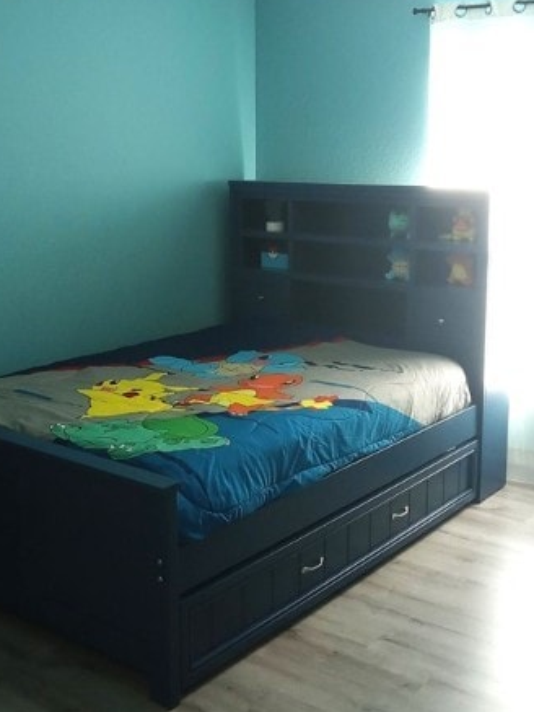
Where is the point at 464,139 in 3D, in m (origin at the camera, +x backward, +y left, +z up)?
(-4.00, -0.90, 0.99)

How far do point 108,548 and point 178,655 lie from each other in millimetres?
347

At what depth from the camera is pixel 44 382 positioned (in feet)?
11.0

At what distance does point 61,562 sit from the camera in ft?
8.87

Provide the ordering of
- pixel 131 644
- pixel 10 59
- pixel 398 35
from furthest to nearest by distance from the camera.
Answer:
pixel 398 35 > pixel 10 59 > pixel 131 644

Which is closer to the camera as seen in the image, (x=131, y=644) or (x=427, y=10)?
(x=131, y=644)

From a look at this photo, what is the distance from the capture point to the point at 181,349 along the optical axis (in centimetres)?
399

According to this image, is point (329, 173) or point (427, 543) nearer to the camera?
point (427, 543)

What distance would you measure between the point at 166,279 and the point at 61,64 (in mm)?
1147

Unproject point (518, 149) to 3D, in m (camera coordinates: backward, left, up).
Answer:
(-3.84, -1.10, 0.91)

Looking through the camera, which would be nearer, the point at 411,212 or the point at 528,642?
the point at 528,642

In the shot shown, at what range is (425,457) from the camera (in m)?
3.48

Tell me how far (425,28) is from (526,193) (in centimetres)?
93

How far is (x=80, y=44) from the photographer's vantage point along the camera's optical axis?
3756 millimetres

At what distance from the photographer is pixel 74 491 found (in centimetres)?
261

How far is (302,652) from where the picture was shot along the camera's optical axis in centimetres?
278

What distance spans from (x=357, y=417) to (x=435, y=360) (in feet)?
2.63

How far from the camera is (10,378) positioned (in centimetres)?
338

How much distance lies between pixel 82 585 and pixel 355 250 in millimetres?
2343

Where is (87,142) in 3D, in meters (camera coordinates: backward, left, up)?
(-3.87, 0.78, 0.93)

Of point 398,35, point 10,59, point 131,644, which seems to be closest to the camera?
point 131,644

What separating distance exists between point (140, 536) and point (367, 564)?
106cm

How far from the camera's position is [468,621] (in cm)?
294
